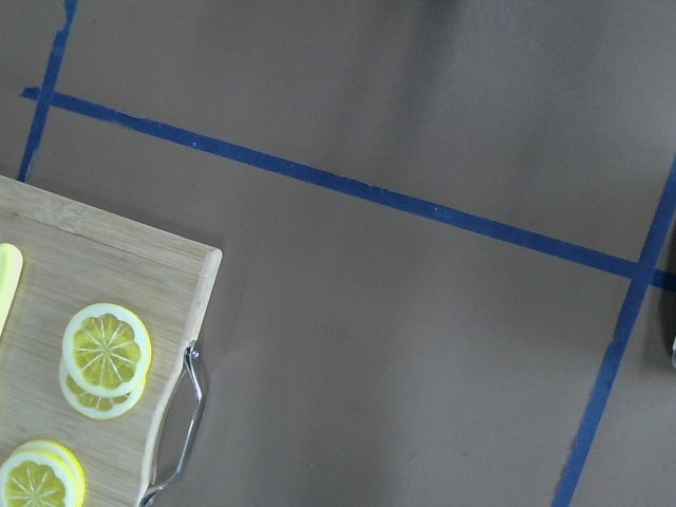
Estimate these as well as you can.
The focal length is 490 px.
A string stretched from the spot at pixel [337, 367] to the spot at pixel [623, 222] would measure nineteen centimetres.
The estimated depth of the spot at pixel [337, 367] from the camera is thirty-one centimetres.
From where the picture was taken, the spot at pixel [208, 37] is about thirty-two centimetres away.
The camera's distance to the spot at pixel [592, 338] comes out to twenty-nine centimetres.
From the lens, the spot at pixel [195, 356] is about thirty-two centimetres away.
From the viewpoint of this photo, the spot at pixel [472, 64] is thirty centimetres away.
